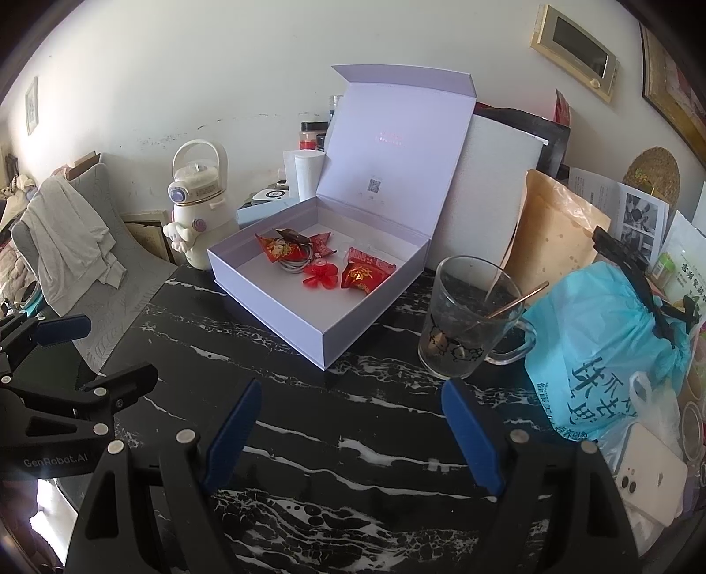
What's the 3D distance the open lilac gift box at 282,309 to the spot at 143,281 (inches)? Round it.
Estimated: 31 inches.
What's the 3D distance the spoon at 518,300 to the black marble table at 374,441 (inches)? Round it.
Estimated: 7 inches.
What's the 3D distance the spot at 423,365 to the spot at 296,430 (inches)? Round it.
Estimated: 6 inches.
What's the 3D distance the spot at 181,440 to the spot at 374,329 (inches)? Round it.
Estimated: 11 inches.
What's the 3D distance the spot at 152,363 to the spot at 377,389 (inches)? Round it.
Estimated: 11 inches.
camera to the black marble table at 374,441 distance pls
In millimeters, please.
I'd estimate 225 millimeters.
